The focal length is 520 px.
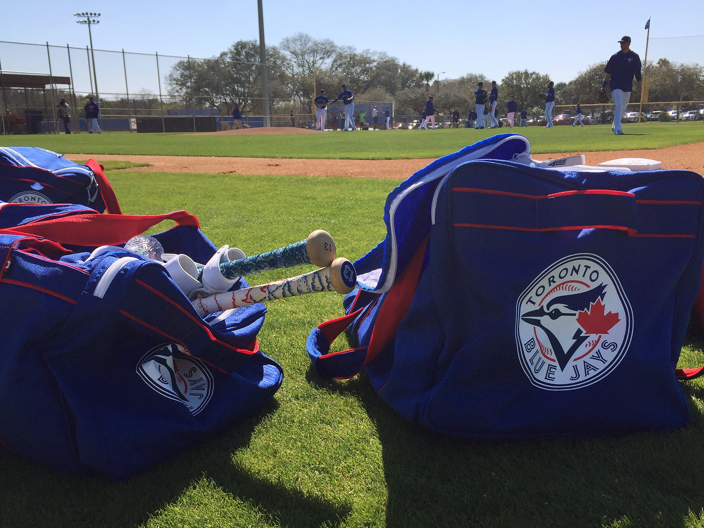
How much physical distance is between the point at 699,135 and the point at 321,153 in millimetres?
9998

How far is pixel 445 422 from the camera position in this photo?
141 centimetres

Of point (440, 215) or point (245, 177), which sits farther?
point (245, 177)

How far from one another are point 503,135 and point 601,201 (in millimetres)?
342

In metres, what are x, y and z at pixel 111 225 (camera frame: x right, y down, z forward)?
(-0.85, -0.13, 1.83)

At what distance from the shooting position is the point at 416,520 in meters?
1.20

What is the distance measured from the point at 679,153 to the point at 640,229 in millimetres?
8958

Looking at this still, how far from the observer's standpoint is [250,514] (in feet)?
4.11

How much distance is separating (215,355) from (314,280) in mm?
398

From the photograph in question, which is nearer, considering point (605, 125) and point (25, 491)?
point (25, 491)

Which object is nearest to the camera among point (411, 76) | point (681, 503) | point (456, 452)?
point (681, 503)

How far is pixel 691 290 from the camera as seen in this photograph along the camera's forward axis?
1497 millimetres

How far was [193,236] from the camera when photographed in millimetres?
2180

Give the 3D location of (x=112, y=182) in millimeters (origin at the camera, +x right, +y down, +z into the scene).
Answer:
(-3277, -1112, 7123)

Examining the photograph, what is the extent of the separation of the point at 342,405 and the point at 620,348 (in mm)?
851

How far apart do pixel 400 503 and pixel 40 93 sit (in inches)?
1201

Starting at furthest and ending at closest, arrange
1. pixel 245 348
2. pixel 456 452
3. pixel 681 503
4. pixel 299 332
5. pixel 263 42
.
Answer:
pixel 263 42
pixel 299 332
pixel 245 348
pixel 456 452
pixel 681 503

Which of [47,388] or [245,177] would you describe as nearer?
[47,388]

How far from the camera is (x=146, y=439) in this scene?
52.9 inches

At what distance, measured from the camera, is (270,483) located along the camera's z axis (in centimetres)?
136

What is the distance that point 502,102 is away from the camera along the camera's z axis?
56.8 m

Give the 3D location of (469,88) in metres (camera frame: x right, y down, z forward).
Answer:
(14.48, -21.75, 64.30)

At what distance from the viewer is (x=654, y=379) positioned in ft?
4.78
